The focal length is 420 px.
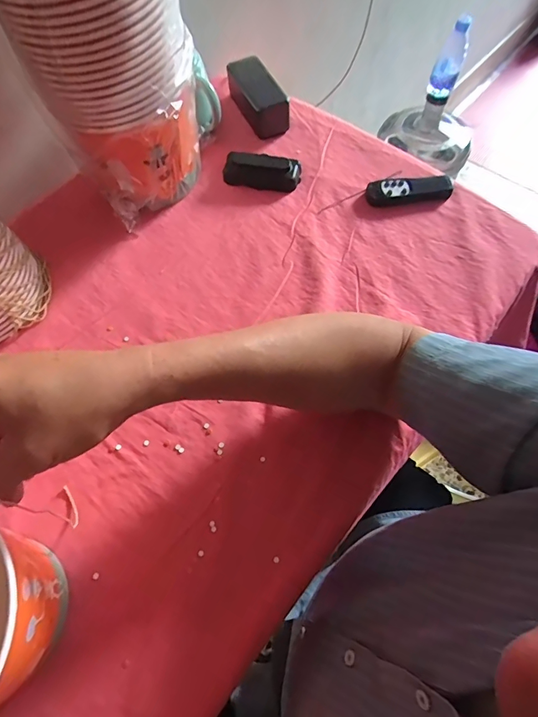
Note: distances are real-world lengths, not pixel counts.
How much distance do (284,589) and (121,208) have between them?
1.595 ft

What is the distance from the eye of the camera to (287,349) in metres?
0.33

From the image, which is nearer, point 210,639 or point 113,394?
point 113,394

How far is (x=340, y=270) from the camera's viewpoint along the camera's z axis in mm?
528

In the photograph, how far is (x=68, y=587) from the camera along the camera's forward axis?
1.251 feet

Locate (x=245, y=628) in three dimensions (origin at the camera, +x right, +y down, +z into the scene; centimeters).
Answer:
(-2.1, 23.8, 36.7)

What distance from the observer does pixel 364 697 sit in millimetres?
314

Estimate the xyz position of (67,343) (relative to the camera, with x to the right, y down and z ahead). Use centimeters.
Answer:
(-24.0, -1.8, 49.7)

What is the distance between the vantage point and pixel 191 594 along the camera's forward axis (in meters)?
0.38

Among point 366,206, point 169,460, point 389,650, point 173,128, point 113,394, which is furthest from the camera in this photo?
point 366,206

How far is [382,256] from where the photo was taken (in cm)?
53.8

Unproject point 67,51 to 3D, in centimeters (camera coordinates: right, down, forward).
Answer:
(-18.7, -28.6, 38.6)

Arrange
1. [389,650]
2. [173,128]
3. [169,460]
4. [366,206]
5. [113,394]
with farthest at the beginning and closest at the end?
[366,206], [173,128], [169,460], [389,650], [113,394]

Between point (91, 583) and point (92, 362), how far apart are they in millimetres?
243

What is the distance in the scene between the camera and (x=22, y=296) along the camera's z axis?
489mm

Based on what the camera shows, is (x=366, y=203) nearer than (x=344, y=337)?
No

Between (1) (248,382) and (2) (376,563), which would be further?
(2) (376,563)

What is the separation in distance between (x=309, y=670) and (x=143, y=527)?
0.20 m

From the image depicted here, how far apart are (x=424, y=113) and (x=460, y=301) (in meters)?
0.99

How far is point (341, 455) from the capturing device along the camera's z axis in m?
0.42

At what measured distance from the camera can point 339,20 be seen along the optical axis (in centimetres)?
80.1

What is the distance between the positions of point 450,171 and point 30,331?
129.0cm

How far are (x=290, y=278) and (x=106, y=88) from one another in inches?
10.97
